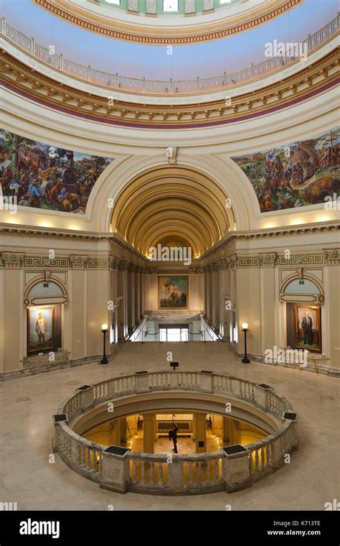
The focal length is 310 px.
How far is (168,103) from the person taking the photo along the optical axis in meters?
15.5

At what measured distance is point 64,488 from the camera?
19.1 feet

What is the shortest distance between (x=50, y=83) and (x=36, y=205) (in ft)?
16.7

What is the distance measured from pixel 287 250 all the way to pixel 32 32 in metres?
14.8

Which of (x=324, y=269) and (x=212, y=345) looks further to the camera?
(x=212, y=345)

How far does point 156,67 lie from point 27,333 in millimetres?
14616

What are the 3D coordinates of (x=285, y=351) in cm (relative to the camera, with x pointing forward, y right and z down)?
(1436, 527, 359)

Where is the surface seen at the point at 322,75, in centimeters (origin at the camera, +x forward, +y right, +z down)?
(1223, 594, -770)

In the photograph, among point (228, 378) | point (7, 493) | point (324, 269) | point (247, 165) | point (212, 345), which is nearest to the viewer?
point (7, 493)

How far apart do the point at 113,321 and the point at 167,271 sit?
18486mm

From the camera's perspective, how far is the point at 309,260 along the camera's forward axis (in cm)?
1368

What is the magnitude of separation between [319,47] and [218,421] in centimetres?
1770

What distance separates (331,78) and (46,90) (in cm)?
1150

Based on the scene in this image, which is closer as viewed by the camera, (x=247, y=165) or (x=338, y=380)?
(x=338, y=380)

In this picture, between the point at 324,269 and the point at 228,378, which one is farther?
the point at 324,269

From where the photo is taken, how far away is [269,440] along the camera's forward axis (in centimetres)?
657

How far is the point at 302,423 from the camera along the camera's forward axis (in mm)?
8484

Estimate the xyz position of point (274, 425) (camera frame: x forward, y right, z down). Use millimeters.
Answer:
(9016, 2997, 4378)

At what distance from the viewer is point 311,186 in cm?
1339

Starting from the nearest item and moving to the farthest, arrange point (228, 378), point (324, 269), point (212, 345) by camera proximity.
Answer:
point (228, 378) < point (324, 269) < point (212, 345)

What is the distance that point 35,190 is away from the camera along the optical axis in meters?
13.5

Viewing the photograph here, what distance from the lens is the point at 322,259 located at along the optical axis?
13.2 meters

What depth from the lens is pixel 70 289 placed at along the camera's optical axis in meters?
14.9
